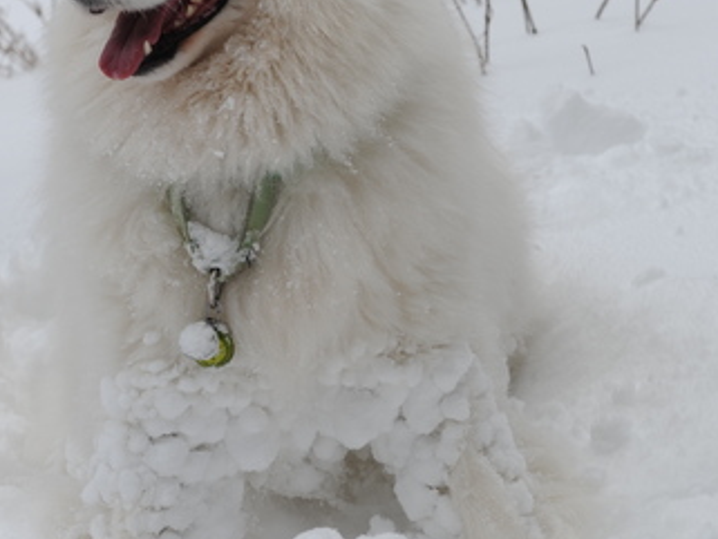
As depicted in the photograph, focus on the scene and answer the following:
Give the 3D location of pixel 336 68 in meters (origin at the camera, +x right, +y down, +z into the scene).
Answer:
(-0.04, -0.37, 2.09)

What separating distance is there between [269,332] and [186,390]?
183 millimetres

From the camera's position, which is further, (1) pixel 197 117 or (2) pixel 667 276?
(2) pixel 667 276

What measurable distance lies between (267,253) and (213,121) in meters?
0.26

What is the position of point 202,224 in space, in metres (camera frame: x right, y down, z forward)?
(-0.30, -0.08, 2.16)

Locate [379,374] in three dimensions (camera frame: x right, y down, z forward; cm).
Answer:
(4, 19, 211)

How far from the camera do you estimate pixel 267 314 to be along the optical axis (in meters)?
2.10

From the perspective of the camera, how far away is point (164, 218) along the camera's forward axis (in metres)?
2.16

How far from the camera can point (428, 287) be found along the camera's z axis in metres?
2.15

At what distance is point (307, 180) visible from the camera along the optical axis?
213cm

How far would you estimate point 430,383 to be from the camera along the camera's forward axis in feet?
6.98

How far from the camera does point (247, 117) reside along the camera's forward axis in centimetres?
208

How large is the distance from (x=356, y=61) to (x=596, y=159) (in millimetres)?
1587

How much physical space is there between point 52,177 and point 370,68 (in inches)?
27.9

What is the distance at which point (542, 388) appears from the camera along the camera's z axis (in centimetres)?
274

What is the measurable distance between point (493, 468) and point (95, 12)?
44.7 inches

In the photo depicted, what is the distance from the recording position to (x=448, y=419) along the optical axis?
2.17 metres

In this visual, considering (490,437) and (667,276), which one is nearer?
(490,437)

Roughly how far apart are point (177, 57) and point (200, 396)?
2.05ft

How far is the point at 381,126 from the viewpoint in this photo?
2168 mm
